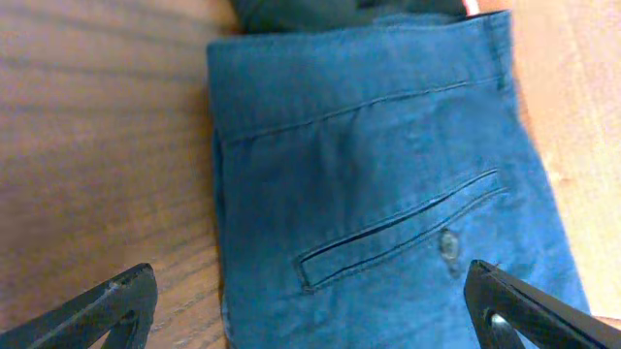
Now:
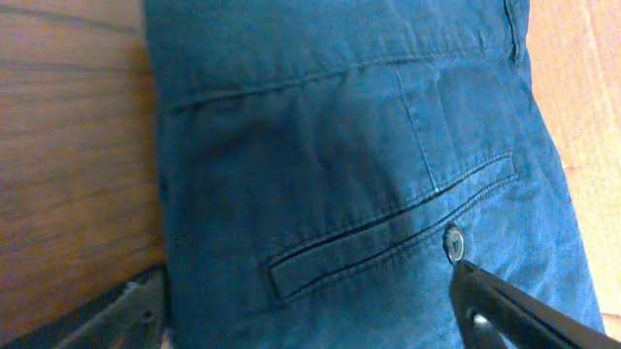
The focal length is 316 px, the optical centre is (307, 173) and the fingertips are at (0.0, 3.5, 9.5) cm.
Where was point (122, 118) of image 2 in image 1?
[188, 147]
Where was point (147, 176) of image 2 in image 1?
[206, 192]
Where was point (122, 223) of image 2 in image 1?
[190, 227]
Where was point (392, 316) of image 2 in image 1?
[397, 301]
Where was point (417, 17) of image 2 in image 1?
[416, 60]
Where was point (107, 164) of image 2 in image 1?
[178, 181]
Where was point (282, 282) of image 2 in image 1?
[311, 273]
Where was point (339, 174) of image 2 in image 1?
[353, 189]
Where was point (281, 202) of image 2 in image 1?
[309, 211]
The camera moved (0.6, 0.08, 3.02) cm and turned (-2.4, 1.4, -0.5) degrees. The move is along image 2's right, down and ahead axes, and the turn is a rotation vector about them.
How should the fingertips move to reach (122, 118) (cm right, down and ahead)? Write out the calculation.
In image 1: (188, 147)
Lens distortion: small
Without the rotation = (188, 147) rotated by (2.4, -1.4, 0.5) degrees = (179, 132)
Shift in x = 179 − 122 = 57 px
Pixels from centre = 179 − 307 = -128 px
Depth = (focal length × move right − pixels from centre × move ahead) ÷ shift = (316 × 0.6 − (-128) × 3.02) ÷ 57 = (189.6 − (-386.56)) ÷ 57 = 576.16 ÷ 57 = 10.1 cm
Right of the camera = (x − centre x) × depth ÷ focal length = (122 − 307) × 10.1 ÷ 316 = -5.9 cm
Down from the camera = (y − centre y) × depth ÷ focal length = (118 − 173) × 10.1 ÷ 316 = -1.8 cm
Offset = (right, down, depth) − fingertips = (-5.9, -1.8, 10.1) − (0.0, 3.5, 9.5) = (-5.9, -5.3, 0.6) cm
Between the fingers? no
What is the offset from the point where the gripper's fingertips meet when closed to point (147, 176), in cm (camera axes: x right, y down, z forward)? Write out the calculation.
In image 1: (206, 192)
Lens distortion: small
Without the rotation = (206, 192) rotated by (2.4, -1.4, 0.5) degrees = (197, 178)
Shift in x = 197 − 147 = 50 px
Pixels from centre = 197 − 307 = -110 px
Depth = (focal length × move right − pixels from centre × move ahead) ÷ shift = (316 × 0.6 − (-110) × 3.02) ÷ 50 = (189.6 − (-332.2)) ÷ 50 = 521.8 ÷ 50 = 10.4 cm
Right of the camera = (x − centre x) × depth ÷ focal length = (147 − 307) × 10.4 ÷ 316 = -5.3 cm
Down from the camera = (y − centre y) × depth ÷ focal length = (176 − 173) × 10.4 ÷ 316 = 0.1 cm
Offset = (right, down, depth) − fingertips = (-5.3, 0.1, 10.4) − (0.0, 3.5, 9.5) = (-5.3, -3.4, 0.9) cm
Between the fingers? no
